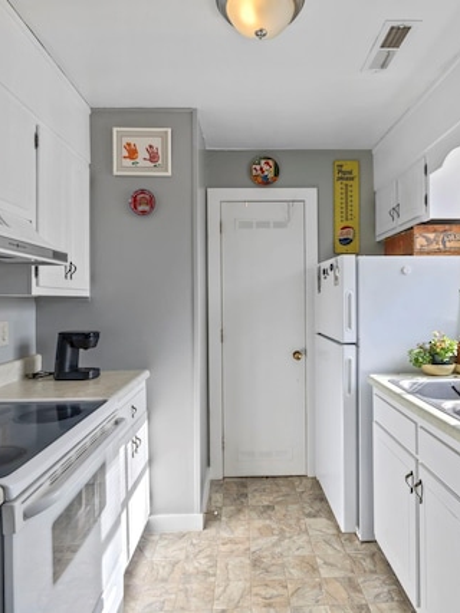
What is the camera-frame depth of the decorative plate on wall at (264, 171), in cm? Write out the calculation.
Edge pixels: (249, 171), (280, 171)
Real size across the line of sight ≈ 23.2 cm
Size in the image = 280 − 249 = 31 px
Focal length ≈ 450 px
Distance from the camera = focal length × real size / size in the image = 450 × 23.2 / 31 = 336.8 cm
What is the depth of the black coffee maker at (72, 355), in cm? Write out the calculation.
Edge pixels: (76, 330), (76, 381)
Real size across the line of sight ≈ 25.8 cm
Size in the image = 381 − 330 = 51 px
Distance from the camera = focal length × real size / size in the image = 450 × 25.8 / 51 = 227.6 cm
